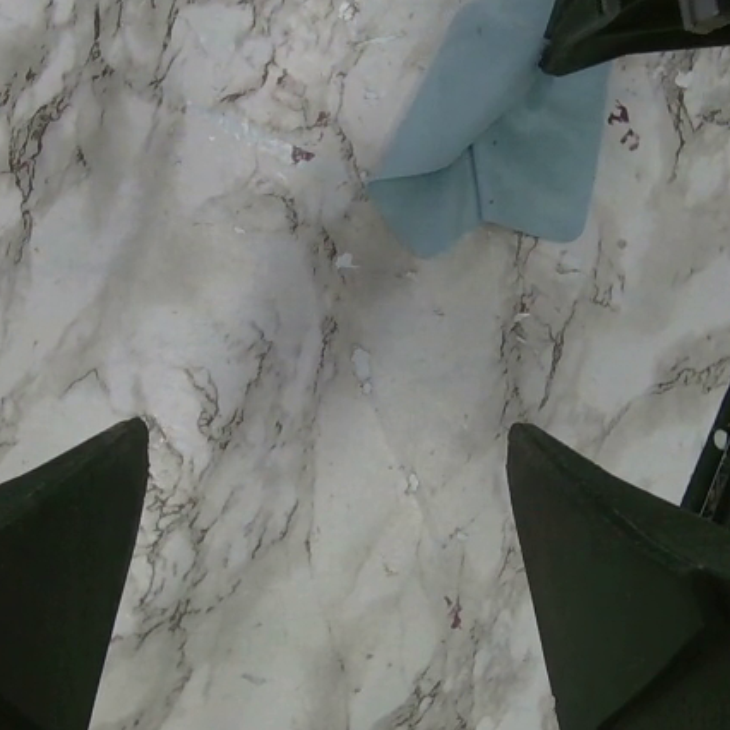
What is the distance that the fingertips are from the light-blue cloth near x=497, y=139 (centimeters)? Just the number.
18.0
